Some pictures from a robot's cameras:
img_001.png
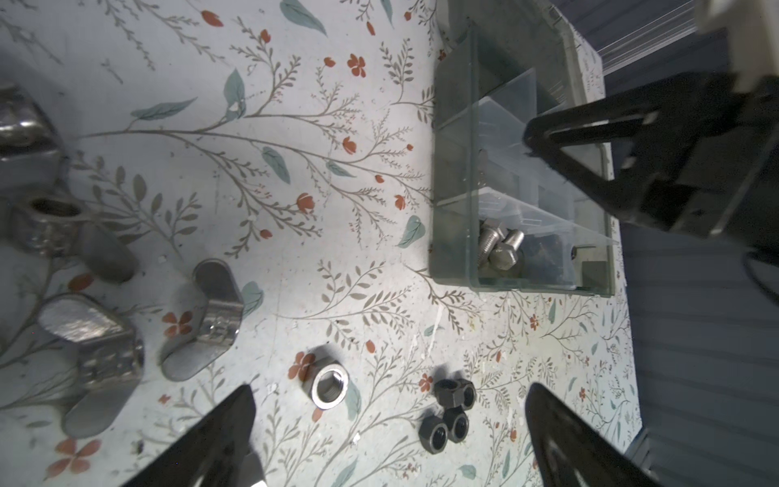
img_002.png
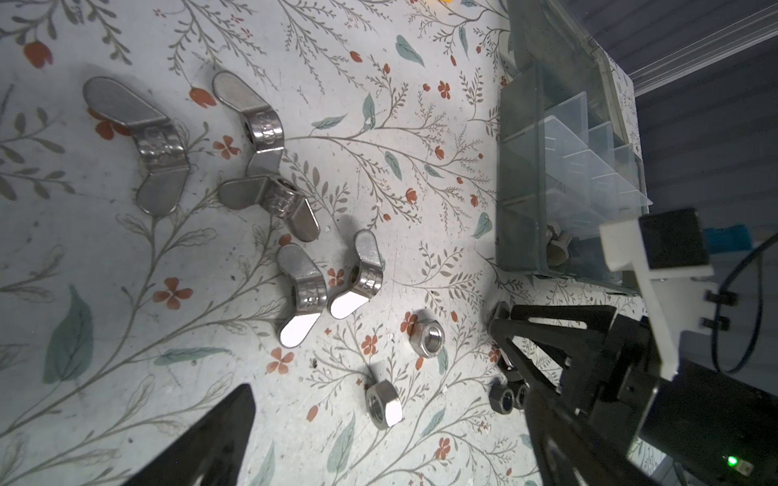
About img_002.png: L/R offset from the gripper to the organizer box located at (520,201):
Right: 126 millimetres.
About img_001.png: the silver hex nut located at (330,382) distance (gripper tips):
87 millimetres.
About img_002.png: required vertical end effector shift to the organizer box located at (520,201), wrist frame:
Up: 5 millimetres.
